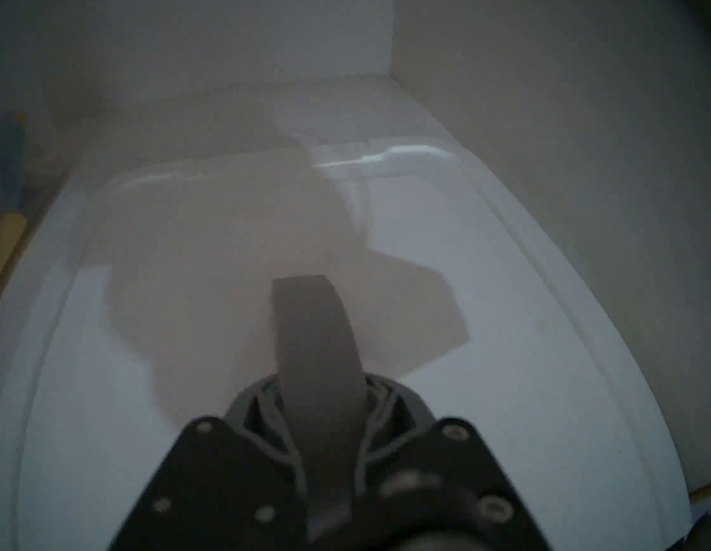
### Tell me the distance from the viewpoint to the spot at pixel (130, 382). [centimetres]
11.9 cm

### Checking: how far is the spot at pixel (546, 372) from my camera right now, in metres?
0.135 m

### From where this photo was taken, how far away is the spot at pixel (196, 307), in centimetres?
14.7 cm

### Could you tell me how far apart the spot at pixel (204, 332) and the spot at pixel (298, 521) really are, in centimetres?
10.9 cm

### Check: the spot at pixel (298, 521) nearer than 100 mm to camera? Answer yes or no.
yes

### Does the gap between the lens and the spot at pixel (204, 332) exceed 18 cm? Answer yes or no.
no

